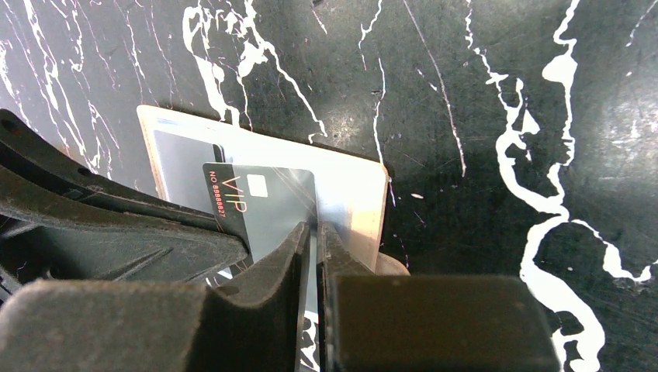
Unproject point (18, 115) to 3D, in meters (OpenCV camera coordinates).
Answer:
(-0.335, -0.080, 0.358)

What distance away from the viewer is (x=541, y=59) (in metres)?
0.087

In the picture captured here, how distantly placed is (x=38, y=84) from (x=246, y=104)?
10.27 inches

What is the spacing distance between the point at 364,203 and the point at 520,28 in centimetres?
7.7

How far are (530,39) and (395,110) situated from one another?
1.69 inches

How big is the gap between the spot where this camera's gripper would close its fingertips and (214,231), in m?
0.055

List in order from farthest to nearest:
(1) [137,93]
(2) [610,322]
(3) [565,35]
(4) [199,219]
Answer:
(1) [137,93] > (4) [199,219] > (2) [610,322] > (3) [565,35]

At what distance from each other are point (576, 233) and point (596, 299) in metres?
0.023

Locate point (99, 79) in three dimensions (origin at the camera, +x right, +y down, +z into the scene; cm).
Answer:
(-15.6, -7.5, 22.6)

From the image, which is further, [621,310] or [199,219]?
[199,219]

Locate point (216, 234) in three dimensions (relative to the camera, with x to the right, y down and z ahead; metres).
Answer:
(-0.056, 0.022, 0.165)

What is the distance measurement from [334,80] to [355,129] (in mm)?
20

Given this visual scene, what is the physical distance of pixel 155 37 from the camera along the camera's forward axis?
0.173 metres

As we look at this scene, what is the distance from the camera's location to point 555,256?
0.104 m

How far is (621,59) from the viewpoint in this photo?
0.078m

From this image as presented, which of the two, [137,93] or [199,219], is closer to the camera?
[199,219]

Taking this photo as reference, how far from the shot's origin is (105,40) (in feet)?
0.664

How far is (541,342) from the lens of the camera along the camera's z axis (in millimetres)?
30

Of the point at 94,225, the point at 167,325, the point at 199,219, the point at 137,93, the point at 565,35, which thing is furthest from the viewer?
the point at 137,93

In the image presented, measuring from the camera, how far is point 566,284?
4.16 inches

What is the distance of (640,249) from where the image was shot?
0.091 meters

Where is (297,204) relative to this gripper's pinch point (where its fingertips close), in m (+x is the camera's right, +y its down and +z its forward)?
(-0.007, -0.011, 0.003)

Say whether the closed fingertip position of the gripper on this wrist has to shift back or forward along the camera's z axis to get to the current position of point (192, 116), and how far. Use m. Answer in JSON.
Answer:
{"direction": "forward", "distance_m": 0.030}

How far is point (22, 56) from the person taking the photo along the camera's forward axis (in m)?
0.287

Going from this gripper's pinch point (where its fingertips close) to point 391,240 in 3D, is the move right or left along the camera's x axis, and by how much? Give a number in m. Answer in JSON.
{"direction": "right", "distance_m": 0.033}

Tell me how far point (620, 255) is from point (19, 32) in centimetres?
40.6
